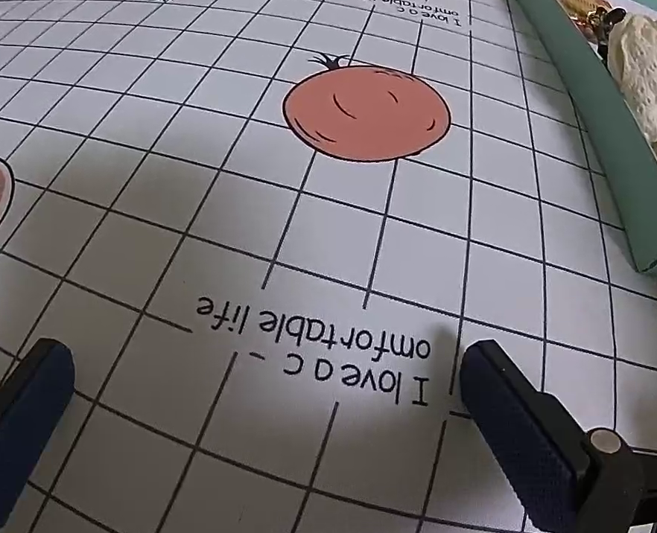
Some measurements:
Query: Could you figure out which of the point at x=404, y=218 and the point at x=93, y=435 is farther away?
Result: point at x=404, y=218
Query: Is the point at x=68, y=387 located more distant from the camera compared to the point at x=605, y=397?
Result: No
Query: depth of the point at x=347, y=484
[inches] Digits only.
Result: 4.1
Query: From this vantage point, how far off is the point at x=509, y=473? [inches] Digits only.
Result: 3.5
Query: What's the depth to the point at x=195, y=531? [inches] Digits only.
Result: 3.6
